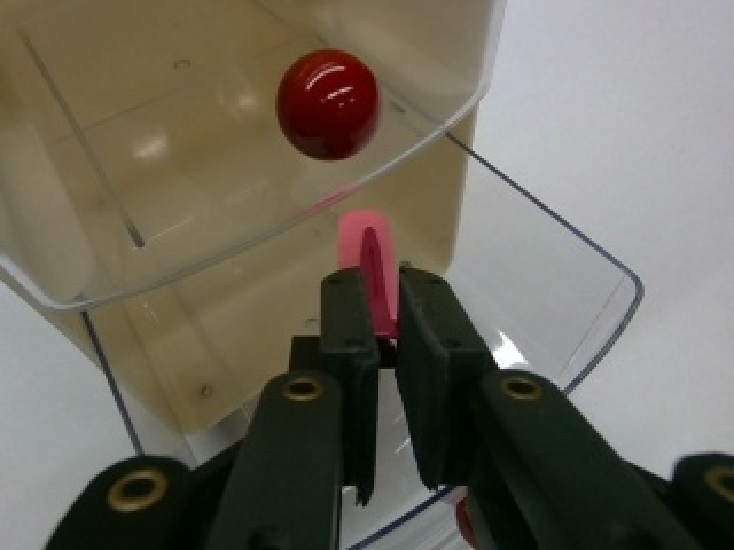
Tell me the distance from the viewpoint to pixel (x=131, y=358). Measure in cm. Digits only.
17.8
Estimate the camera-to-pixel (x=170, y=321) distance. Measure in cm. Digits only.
20.0
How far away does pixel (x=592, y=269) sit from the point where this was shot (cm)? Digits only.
22.7
